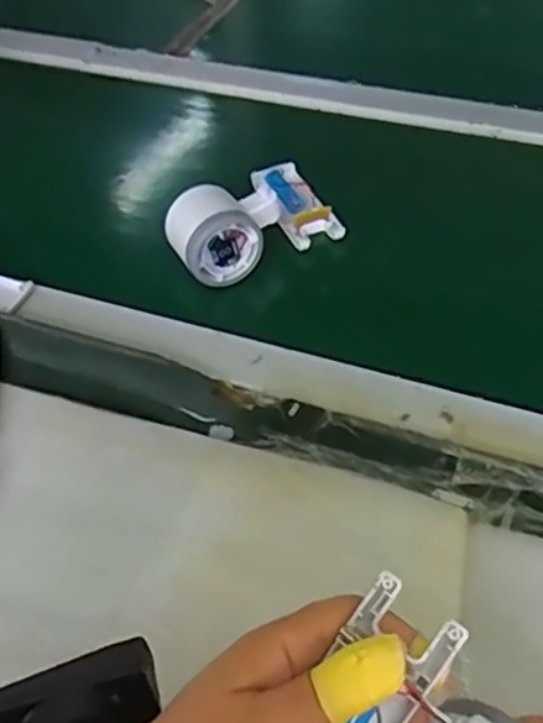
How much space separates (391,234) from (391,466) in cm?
49.7

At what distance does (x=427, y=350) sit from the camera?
2.956ft

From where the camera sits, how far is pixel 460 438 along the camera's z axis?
1.500ft

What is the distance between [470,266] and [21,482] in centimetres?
59.6

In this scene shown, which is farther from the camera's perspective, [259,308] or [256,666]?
[259,308]

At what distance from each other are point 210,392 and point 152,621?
15.6 centimetres

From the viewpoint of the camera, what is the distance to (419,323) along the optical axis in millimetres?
902

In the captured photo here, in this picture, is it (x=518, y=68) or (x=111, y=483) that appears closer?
(x=111, y=483)

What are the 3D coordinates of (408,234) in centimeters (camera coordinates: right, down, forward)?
(16.0, -14.8, 88.7)

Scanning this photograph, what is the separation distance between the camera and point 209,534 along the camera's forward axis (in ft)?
1.357

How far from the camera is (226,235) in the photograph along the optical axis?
544 mm

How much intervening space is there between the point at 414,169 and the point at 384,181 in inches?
1.45

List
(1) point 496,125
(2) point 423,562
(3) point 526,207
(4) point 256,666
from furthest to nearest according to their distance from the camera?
1. (3) point 526,207
2. (1) point 496,125
3. (2) point 423,562
4. (4) point 256,666

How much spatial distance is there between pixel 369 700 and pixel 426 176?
707 mm

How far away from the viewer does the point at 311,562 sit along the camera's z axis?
39.5 centimetres

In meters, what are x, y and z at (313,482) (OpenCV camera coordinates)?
(0.024, 0.070, 0.431)

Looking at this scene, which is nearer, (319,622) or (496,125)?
(319,622)

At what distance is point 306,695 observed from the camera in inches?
10.09

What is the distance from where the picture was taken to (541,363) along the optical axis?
0.856 meters

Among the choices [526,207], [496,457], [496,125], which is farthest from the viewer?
[526,207]

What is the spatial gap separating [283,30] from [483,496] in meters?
0.794

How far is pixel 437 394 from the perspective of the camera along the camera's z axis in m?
0.483

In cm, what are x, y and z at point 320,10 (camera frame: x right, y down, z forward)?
(6.3, -44.3, 98.6)
